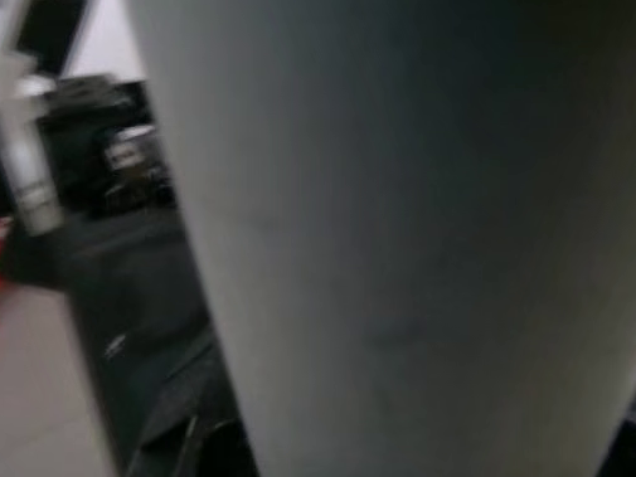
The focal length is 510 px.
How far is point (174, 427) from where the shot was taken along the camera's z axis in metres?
0.064

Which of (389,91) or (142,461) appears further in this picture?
(142,461)

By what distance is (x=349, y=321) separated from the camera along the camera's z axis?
0.051 metres

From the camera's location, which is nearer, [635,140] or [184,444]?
[635,140]

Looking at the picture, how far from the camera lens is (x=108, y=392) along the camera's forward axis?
0.791 ft

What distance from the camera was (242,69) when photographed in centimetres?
4.2

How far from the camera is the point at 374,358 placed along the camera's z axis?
0.053 meters

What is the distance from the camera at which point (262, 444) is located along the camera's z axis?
64 millimetres

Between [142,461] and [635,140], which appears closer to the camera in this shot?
[635,140]

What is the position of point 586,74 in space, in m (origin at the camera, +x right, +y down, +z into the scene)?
(0.020, -0.012, 0.036)

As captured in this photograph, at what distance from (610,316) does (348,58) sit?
0.036 metres

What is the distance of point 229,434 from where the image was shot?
6.4cm

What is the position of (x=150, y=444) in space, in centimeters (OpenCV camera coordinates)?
(-2.0, 2.5, 6.3)

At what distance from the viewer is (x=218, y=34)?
0.041 meters

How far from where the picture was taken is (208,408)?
66 mm

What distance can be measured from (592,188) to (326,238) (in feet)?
0.076

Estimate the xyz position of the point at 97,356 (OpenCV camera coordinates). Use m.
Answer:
(-0.104, 0.056, 0.252)

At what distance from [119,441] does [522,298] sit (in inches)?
8.71
